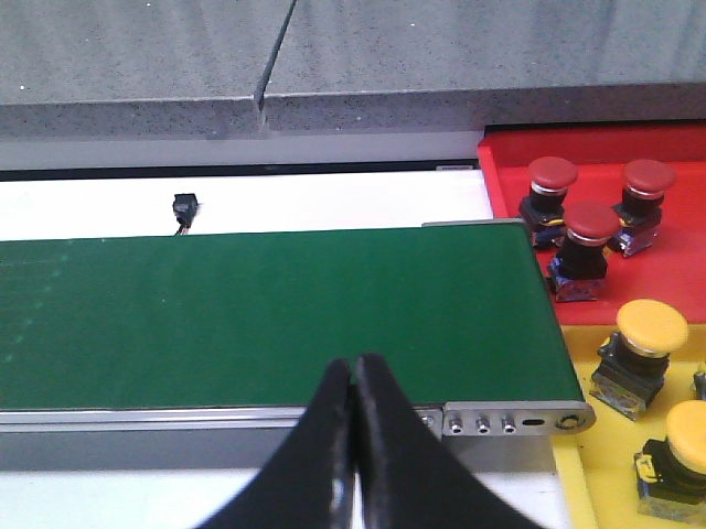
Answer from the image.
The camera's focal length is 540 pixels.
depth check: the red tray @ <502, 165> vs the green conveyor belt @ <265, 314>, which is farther the red tray
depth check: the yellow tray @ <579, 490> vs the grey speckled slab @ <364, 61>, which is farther the grey speckled slab
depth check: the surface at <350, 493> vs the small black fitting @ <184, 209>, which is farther the small black fitting @ <184, 209>
